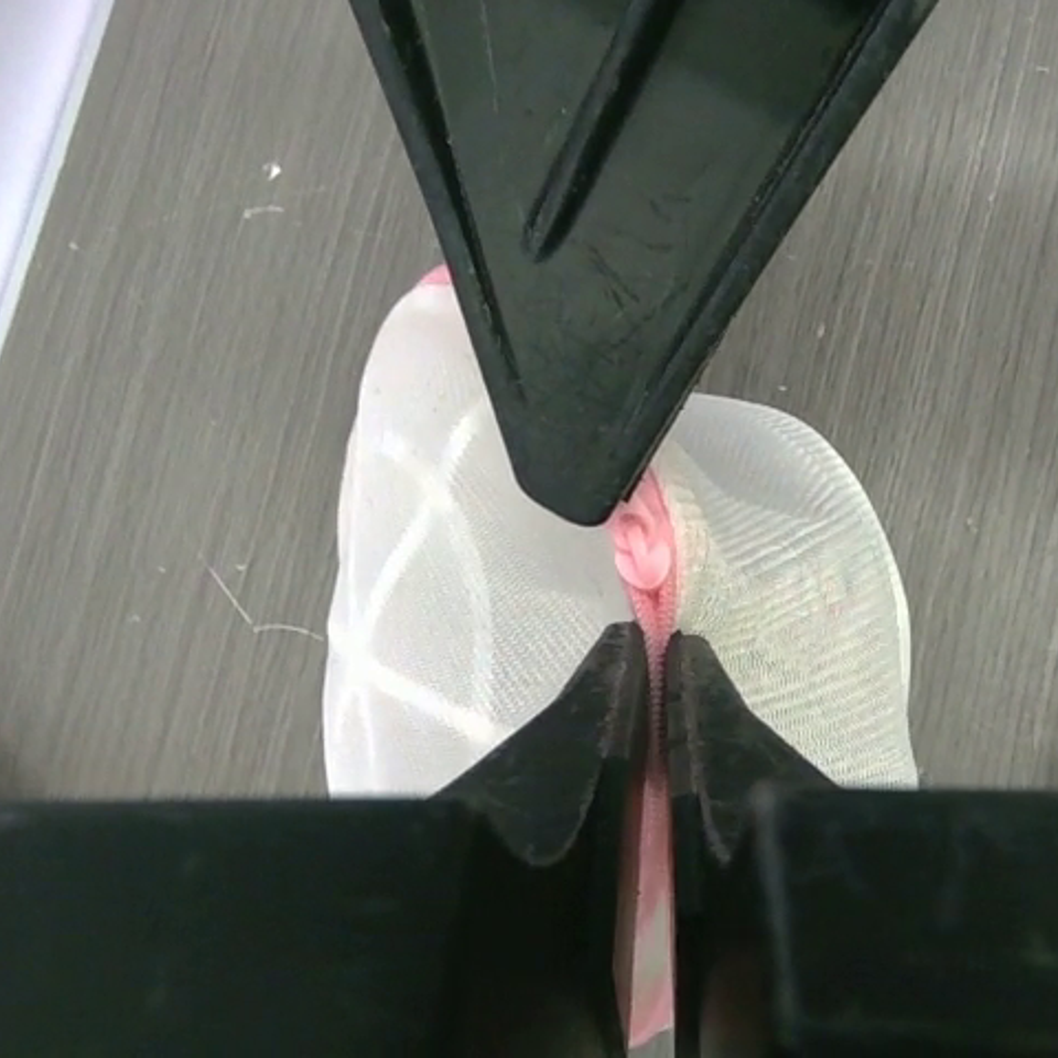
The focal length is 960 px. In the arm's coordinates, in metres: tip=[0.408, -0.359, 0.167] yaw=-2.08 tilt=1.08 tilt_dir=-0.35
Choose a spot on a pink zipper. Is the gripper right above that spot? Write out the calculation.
Pink zipper: pixel (638, 523)
Spot straight below the gripper: (800, 677)
Error right in the picture ≈ 0.003 m
Error up in the picture ≈ 0.017 m
Picture right, in the arm's axes = (cos(yaw), sin(yaw)) = (cos(-2.08), sin(-2.08)) = (-0.487, -0.873)
Picture up, in the arm's axes = (-sin(yaw), cos(yaw)) = (0.873, -0.487)
Move = error right × picture right + error up × picture up = 0.003 × (-0.487, -0.873) + 0.017 × (0.873, -0.487) = (0.013, -0.011) m
Goal = tip + move = (0.408, -0.359) + (0.013, -0.011) = (0.421, -0.370) m
Length of the move = √(0.013² + (-0.011)²) = 0.017 m
Lined up (within 0.02 m)? 0.017 < 0.02, so yes
